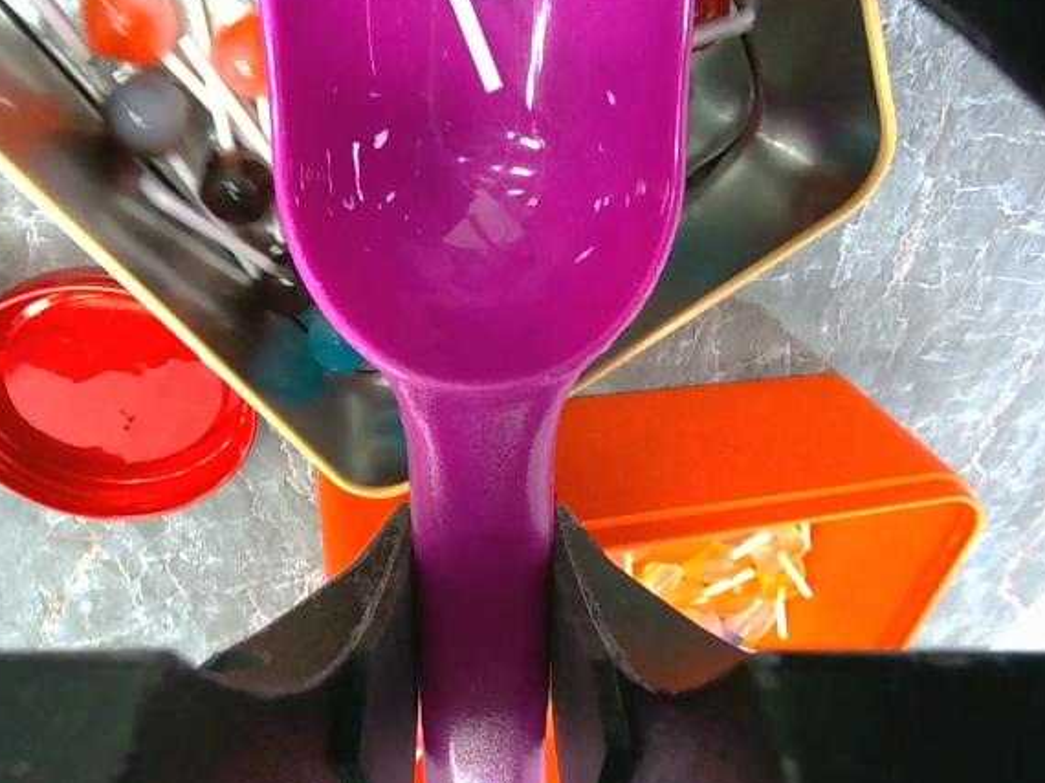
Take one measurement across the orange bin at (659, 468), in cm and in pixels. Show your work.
Actual span ≈ 12.1 cm
Edge pixels: (616, 395), (934, 599)
Span in the image = √((934 - 616)² + (599 - 395)²) = 378 px
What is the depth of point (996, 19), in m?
0.070
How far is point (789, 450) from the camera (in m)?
0.199
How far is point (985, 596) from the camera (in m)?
0.361
